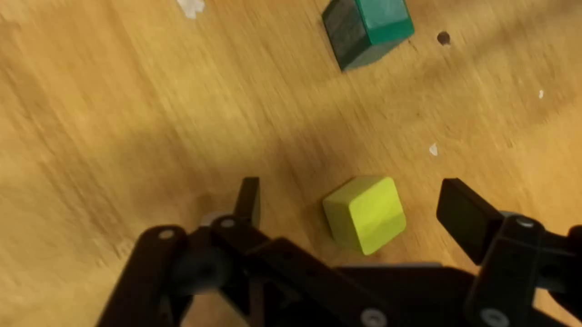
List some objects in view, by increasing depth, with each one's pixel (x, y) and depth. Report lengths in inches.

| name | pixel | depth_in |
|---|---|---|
| yellow cube | [365, 214] | 6.5 |
| green cube | [360, 32] | 6.8 |

